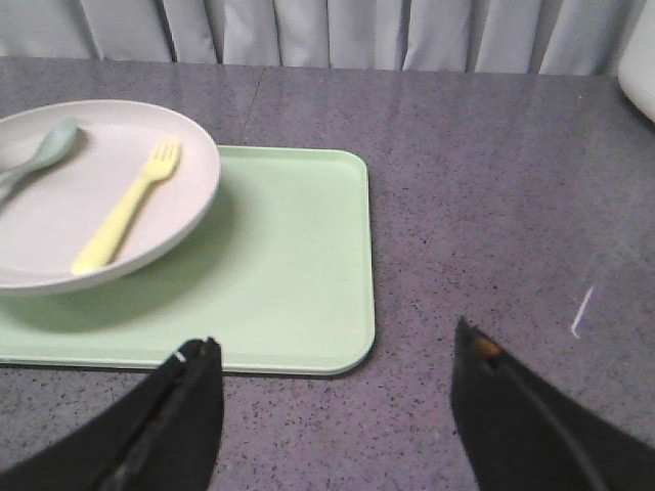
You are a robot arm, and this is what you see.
<question>When adding a border on one side to centre the cream-white plate at pixel (59, 205), which side gets the border, left or right?</question>
<answer>left</answer>
<question>To set a cup down as far from the cream-white plate at pixel (59, 205) as possible, which side of the image should it go on, right or left?</question>
<answer>right</answer>
